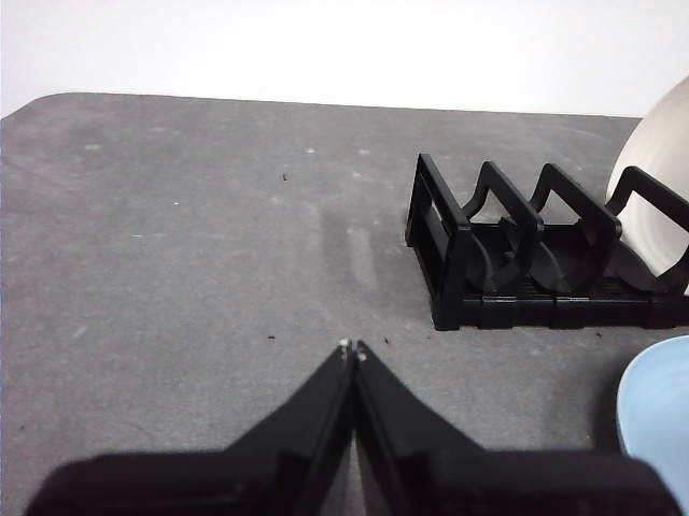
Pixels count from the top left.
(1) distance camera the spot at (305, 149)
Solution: about 58.1 cm
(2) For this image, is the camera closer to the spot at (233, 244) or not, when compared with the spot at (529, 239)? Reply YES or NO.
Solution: NO
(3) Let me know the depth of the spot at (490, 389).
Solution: about 28.5 cm
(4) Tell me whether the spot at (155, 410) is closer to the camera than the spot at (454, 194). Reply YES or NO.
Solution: YES
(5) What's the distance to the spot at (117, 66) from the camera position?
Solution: about 69.3 cm
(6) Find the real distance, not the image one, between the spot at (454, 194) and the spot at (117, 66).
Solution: about 51.6 cm
